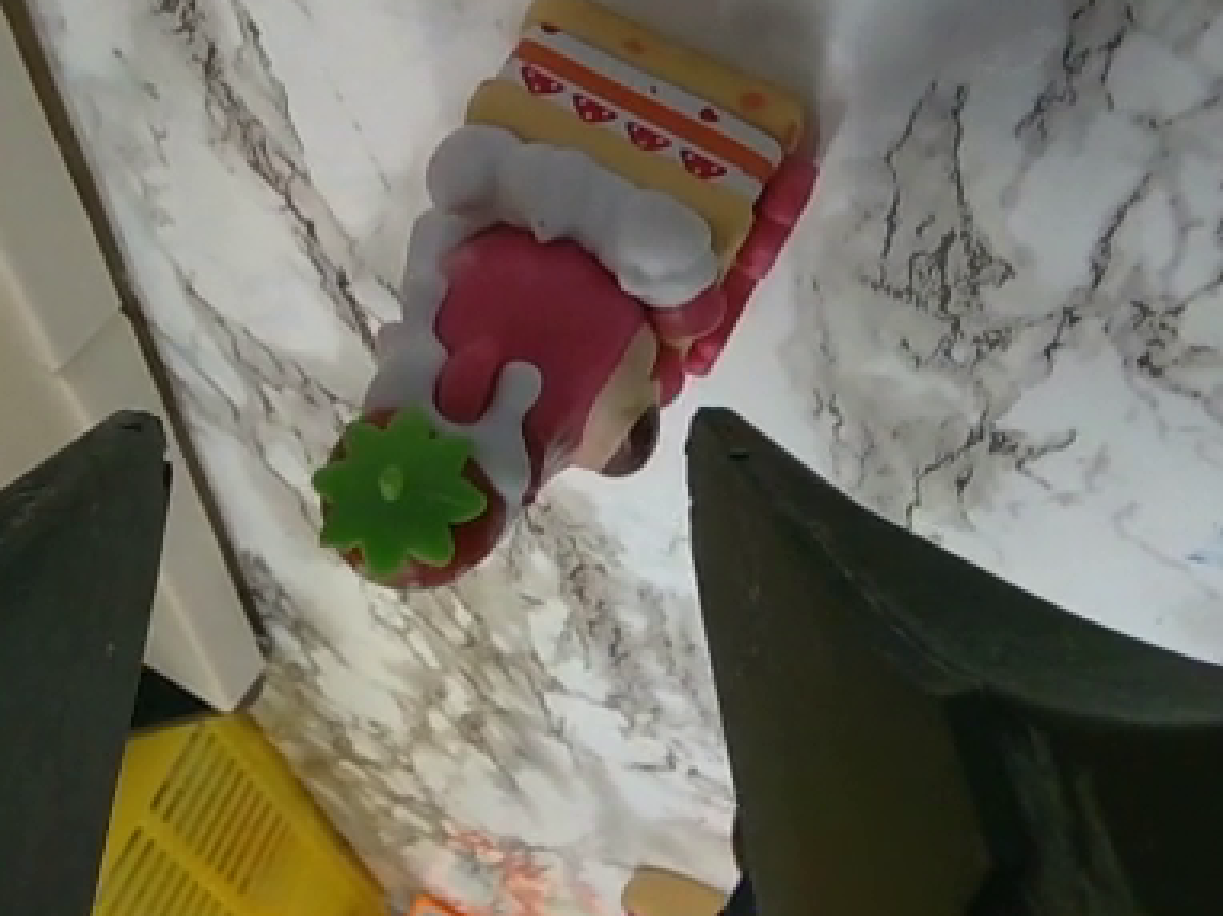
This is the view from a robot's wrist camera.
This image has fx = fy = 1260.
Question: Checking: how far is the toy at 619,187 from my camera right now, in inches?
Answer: 6 inches.

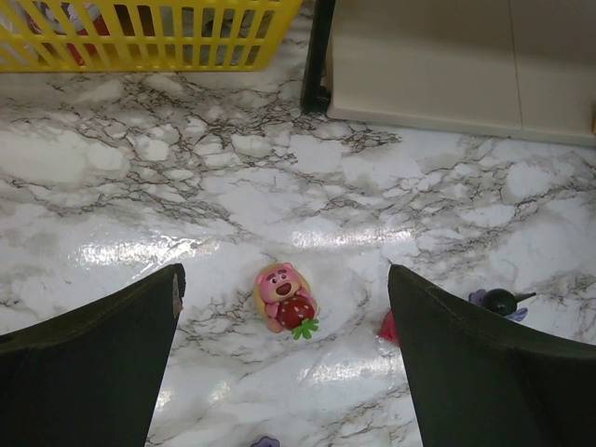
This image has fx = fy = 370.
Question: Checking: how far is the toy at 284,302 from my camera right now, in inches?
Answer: 12 inches.

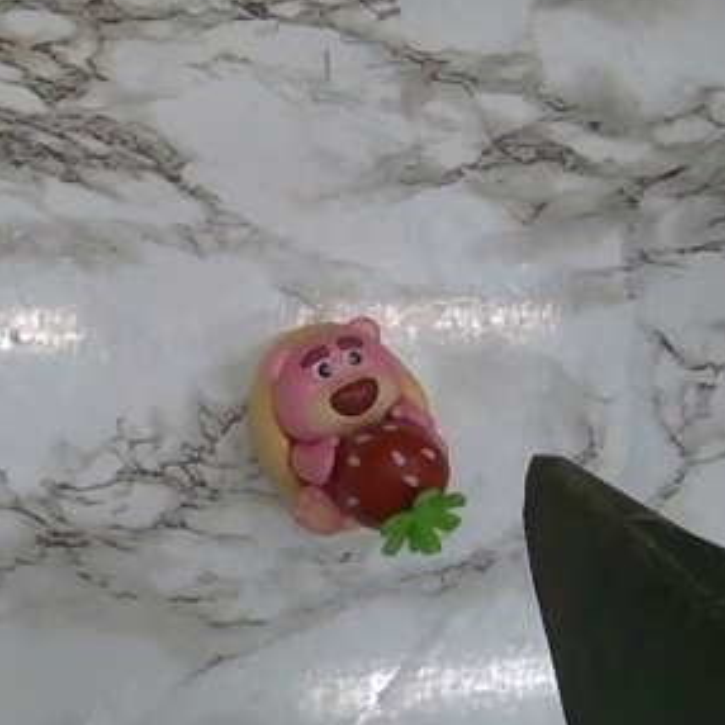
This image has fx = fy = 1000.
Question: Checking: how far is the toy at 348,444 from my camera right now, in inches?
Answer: 11 inches.

